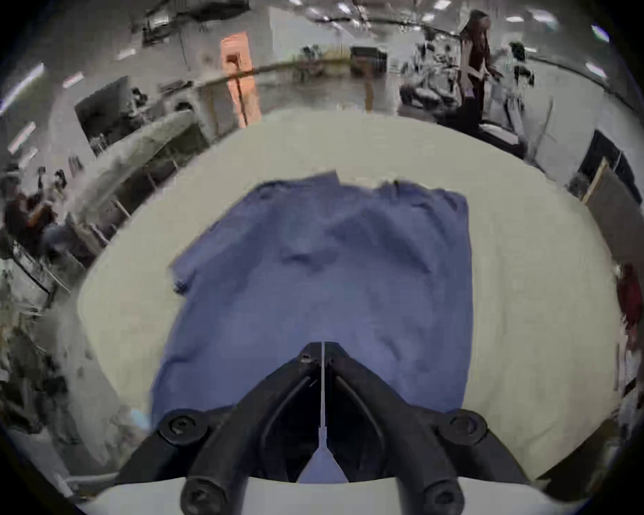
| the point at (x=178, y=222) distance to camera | 33.5 centimetres |
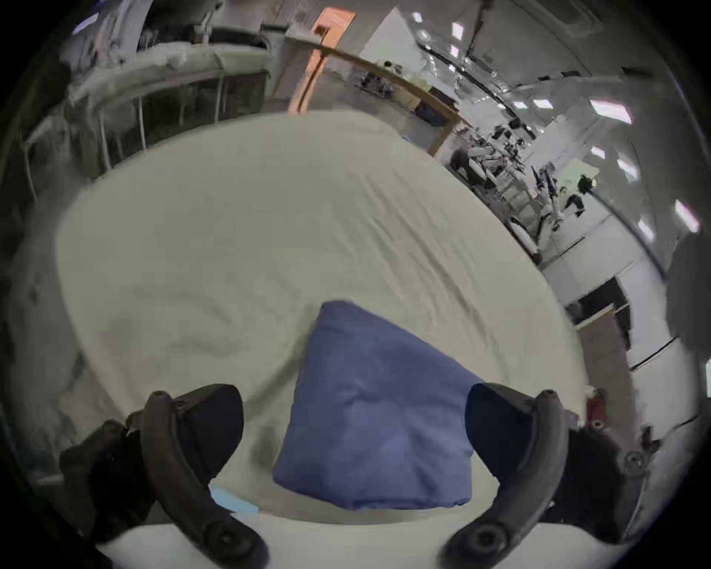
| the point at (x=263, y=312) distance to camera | 23.6 centimetres |
